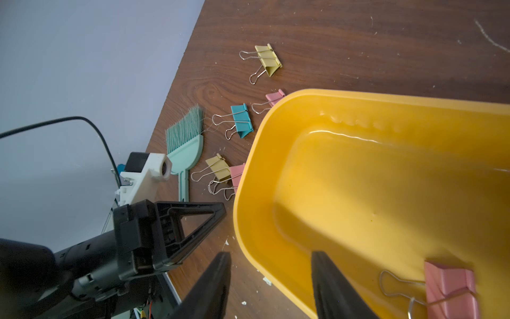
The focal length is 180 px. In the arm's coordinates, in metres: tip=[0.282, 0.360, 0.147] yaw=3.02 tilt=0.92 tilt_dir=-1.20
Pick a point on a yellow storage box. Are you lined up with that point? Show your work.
Yellow storage box: at (359, 165)
Where the gripper would land if lowered straight down: (323, 243)
Error right in the image ≈ 0.045 m
Error up in the image ≈ 0.075 m
Image right, in the arm's axes = (cos(yaw), sin(yaw)) = (cos(3.02), sin(3.02)) = (-0.993, 0.121)
Image up, in the arm's axes = (-sin(yaw), cos(yaw)) = (-0.121, -0.993)
Move = error right × image right + error up × image up = 0.045 × (-0.993, 0.121) + 0.075 × (-0.121, -0.993) = (-0.054, -0.069) m
New position = tip + move = (0.282, 0.360) + (-0.054, -0.069) = (0.228, 0.291) m
Length of the move = √((-0.054)² + (-0.069)²) = 0.088 m
Lined up (within 0.02 m)? 0.088 ≥ 0.02, so no
